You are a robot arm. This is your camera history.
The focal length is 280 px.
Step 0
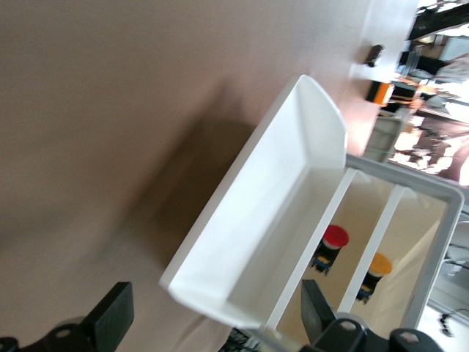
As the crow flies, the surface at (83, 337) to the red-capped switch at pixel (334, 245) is 0.353 metres.
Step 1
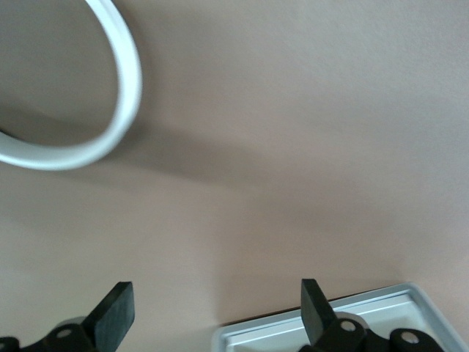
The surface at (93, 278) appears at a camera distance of 0.339 metres.
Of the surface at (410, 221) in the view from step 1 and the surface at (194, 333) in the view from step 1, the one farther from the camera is the surface at (194, 333) in the view from step 1.
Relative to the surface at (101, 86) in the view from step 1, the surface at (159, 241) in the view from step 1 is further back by 0.089 metres.
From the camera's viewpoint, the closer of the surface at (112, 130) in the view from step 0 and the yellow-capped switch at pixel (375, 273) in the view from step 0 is the surface at (112, 130) in the view from step 0.
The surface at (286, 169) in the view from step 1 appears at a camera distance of 0.277 metres.
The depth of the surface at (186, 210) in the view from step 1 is 0.295 metres.
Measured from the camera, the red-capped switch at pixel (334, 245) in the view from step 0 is 0.395 metres away.
